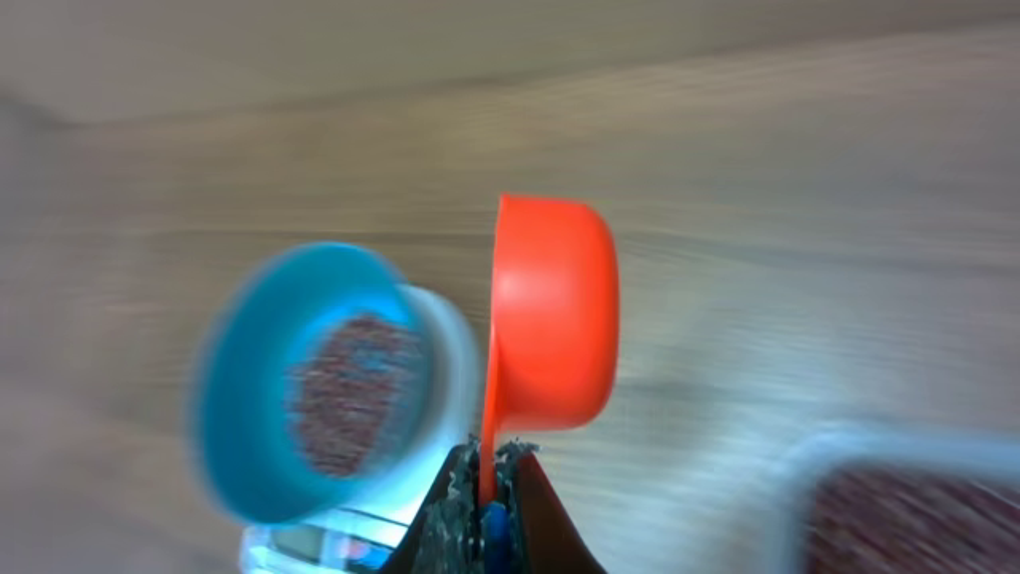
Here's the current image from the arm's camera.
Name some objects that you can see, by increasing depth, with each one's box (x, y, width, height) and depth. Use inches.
white container: [751, 424, 269, 150]; 10.9 in
blue bowl: [196, 242, 234, 283]; 13.2 in
clear plastic container: [241, 509, 167, 65]; 13.7 in

